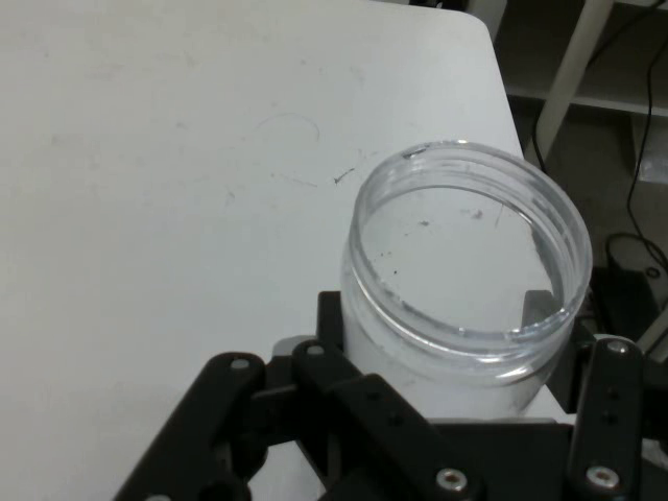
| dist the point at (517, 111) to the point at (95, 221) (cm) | 117.1 |
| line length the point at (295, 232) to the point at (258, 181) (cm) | 5.3 |
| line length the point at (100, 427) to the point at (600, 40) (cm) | 101.4 |
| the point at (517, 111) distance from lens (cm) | 139.2 |
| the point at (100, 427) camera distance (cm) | 31.4 |
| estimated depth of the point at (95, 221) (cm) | 39.8 |
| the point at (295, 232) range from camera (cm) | 41.0 |
